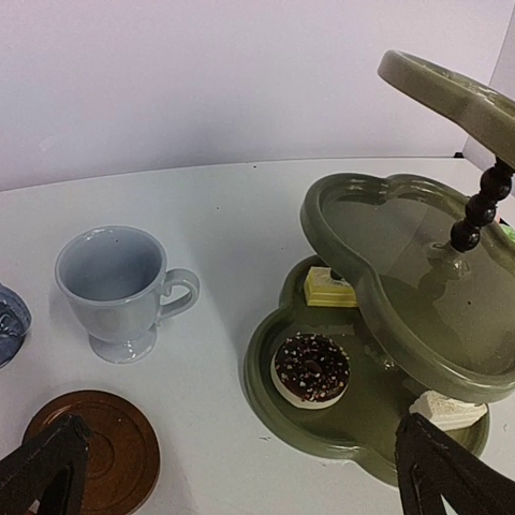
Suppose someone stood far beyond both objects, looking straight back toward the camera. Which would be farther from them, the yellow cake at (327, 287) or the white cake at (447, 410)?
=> the white cake
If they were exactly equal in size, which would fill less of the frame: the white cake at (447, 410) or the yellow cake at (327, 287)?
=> the yellow cake
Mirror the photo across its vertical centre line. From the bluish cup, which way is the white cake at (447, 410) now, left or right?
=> left
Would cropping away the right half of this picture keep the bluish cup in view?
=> yes
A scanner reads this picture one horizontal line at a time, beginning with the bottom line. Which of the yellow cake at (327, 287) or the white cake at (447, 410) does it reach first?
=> the white cake
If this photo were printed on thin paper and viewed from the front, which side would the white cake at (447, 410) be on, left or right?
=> right
